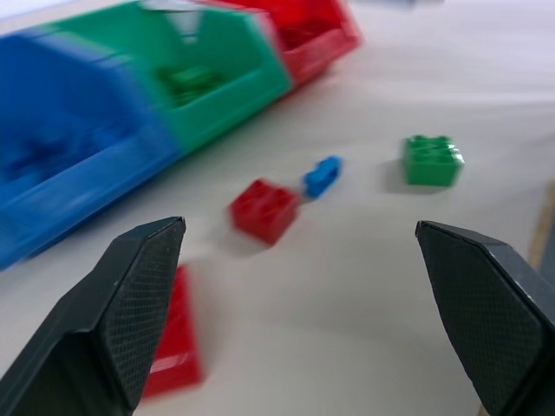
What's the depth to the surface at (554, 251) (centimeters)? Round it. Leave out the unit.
18
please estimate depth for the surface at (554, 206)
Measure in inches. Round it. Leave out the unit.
8
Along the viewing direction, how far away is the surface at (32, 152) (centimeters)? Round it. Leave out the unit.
26
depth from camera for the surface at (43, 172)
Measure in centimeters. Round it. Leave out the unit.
25
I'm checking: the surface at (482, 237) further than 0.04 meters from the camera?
Yep.
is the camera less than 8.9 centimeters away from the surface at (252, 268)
Nope.
